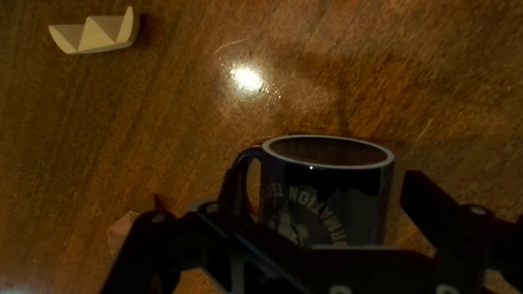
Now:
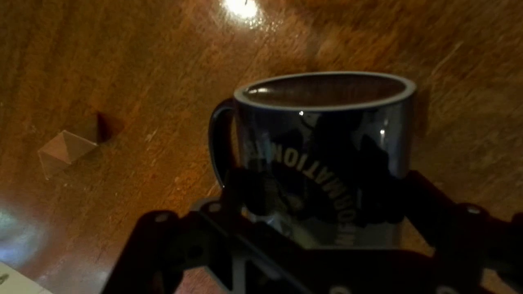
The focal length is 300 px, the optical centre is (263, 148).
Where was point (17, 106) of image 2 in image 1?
[88, 194]
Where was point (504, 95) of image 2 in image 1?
[473, 154]
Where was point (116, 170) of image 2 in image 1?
hidden
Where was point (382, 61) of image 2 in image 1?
[376, 137]
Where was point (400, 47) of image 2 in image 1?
[387, 126]
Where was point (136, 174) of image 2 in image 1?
hidden
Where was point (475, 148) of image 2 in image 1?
[462, 197]
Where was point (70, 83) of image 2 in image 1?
[133, 173]
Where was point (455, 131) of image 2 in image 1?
[443, 184]
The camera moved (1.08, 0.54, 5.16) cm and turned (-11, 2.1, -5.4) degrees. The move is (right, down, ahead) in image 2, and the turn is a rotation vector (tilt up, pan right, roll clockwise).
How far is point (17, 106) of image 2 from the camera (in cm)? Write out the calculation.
Match in image 1: (88, 194)
Lens distortion: small
Corrected for the turn = (88, 194) rotated by (11, -2.1, 5.4) degrees = (73, 119)
Parallax in x = 73 - 17 = 56 px
Pixels from centre = 73 - 263 = -190 px
Depth = (focal length * move right - pixels from centre * move ahead) / parallax = (300 * 1.08 - (-190) * 5.16) / 56 = (324 - (-980.4)) / 56 = 1304.4 / 56 = 23.3 cm
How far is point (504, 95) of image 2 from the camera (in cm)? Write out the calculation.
Match in image 1: (473, 154)
Lens distortion: small
Corrected for the turn = (473, 154) rotated by (11, -2.1, 5.4) degrees = (460, 116)
Parallax in x = 460 - 504 = -44 px
Pixels from centre = 460 - 263 = 197 px
Depth = (focal length * move right - pixels from centre * move ahead) / parallax = (300 * 1.08 - 197 * 5.16) / (-44) = (324 - 1016.52) / (-44) = -692.52 / (-44) = 15.7 cm
